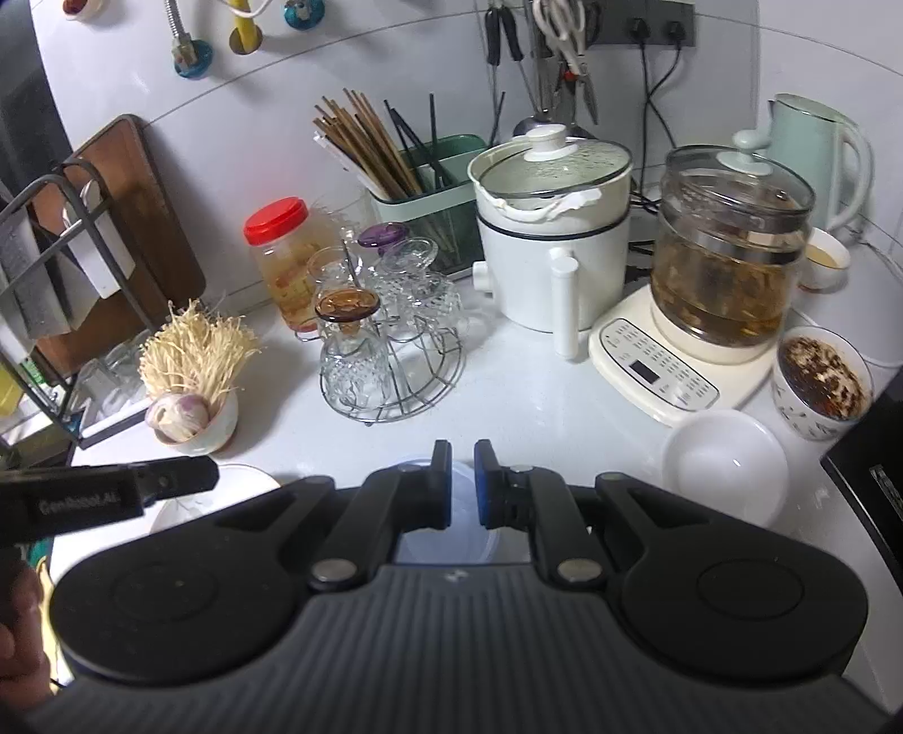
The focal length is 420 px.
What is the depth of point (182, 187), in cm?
47.2
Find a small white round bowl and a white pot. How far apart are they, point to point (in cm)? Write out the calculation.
Small white round bowl: at (722, 459), depth: about 31.5 cm
White pot: at (556, 253), depth: about 38.3 cm
Offset in the image plane: about 24.0 cm
Depth offset = 38.3 - 31.5 = 6.8 cm
Straight-line distance = sqrt(offset in the image plane^2 + depth offset^2) = sqrt(24.0^2 + 6.8^2) = 24.9 cm
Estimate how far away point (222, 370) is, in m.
0.405
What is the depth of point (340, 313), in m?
0.352
